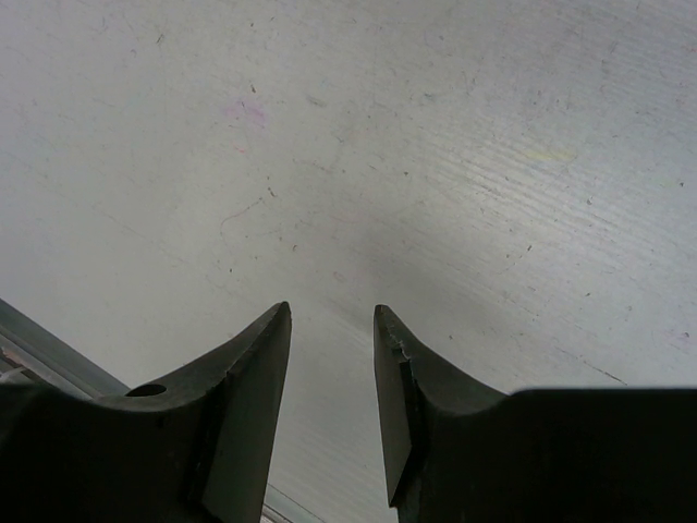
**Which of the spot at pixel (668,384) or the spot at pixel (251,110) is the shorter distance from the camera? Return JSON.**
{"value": "spot at pixel (668,384)"}

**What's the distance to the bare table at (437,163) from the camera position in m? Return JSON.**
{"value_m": 0.213}

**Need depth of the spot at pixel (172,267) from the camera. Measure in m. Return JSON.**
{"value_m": 0.255}

